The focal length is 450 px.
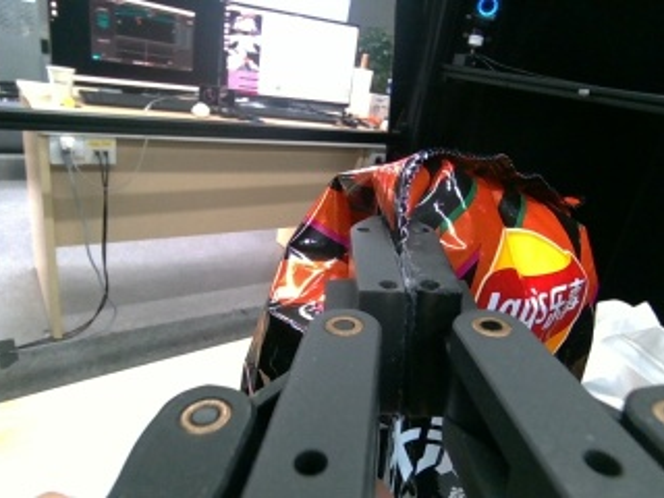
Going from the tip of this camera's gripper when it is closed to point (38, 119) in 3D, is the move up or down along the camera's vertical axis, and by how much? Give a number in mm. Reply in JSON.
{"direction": "up", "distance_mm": 263}

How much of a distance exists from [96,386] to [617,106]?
1.210 m

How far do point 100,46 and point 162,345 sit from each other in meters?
1.033

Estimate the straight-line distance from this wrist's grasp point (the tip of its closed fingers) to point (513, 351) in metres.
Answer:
0.047

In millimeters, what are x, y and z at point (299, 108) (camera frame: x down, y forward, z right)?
(-642, 2071, -146)

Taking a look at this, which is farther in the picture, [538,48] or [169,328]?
[169,328]

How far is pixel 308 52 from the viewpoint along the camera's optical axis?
1.984 meters

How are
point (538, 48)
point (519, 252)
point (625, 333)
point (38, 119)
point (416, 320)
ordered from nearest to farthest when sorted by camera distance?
1. point (416, 320)
2. point (519, 252)
3. point (625, 333)
4. point (38, 119)
5. point (538, 48)

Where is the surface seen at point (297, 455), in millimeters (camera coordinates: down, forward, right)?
(23, 51, -4)

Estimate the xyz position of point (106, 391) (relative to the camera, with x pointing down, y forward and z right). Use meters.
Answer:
(0.139, 0.444, -0.220)

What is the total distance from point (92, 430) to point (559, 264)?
41.1 cm

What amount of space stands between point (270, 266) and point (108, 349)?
0.920 metres

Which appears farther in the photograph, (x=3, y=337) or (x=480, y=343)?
(x=3, y=337)

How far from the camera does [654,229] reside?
108.3 centimetres

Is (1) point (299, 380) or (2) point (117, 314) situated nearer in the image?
(1) point (299, 380)

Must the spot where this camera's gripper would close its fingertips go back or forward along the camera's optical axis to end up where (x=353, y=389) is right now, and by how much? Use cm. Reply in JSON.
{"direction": "back", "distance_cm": 5.0}

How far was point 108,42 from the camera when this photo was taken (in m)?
1.528

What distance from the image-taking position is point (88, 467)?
36.1 cm

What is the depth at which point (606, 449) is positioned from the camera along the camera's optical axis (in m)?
0.050

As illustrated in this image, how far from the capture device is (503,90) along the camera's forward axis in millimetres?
1365

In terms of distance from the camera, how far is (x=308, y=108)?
209.9cm

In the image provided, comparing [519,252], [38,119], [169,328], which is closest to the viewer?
[519,252]

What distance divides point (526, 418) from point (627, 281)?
4.385ft

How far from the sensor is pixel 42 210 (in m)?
1.350

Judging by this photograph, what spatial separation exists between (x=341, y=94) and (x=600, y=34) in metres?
1.221

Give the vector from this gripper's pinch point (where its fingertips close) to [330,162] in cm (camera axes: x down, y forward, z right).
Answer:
(-36.3, 178.5, -1.6)

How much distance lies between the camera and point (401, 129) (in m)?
1.575
